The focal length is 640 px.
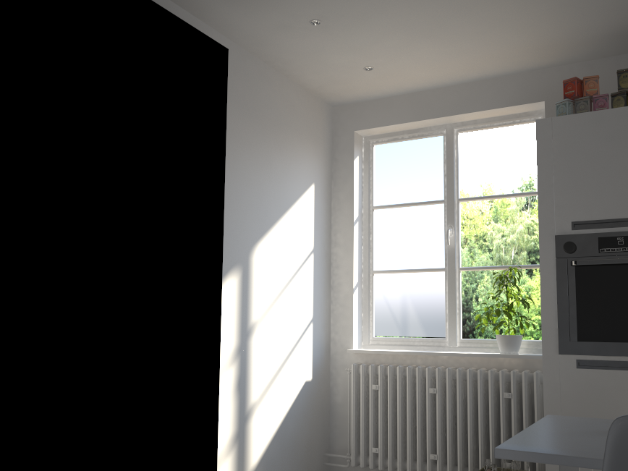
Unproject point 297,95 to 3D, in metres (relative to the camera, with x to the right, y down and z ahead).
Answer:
(-0.11, -0.92, 4.26)

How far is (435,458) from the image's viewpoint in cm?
384

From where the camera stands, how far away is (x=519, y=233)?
39.4 ft

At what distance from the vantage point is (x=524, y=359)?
3821 mm

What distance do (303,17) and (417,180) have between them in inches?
62.0

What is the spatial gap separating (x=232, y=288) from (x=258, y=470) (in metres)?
1.06

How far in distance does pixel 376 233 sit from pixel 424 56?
1.31m

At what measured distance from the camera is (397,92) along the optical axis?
14.5ft

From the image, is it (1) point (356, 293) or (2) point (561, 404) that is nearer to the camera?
(2) point (561, 404)

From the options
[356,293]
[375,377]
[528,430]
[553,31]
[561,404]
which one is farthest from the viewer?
[356,293]

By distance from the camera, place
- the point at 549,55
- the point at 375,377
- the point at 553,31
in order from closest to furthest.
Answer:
the point at 553,31
the point at 549,55
the point at 375,377

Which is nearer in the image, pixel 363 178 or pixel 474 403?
pixel 474 403

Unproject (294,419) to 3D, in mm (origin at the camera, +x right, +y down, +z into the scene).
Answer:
(-120, 1151, 3980)

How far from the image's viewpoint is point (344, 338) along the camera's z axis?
4415 mm

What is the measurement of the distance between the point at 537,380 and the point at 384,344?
1.12 m

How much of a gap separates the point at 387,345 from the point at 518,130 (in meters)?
8.98

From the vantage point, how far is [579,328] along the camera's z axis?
3225mm

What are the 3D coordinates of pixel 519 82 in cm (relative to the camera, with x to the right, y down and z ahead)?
(128, -95, 406)

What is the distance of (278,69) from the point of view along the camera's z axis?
13.3 feet

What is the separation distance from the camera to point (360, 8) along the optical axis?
10.7 ft

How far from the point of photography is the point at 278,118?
4.03 meters

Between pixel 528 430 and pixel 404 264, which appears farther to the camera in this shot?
pixel 404 264

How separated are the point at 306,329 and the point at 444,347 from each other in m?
0.92
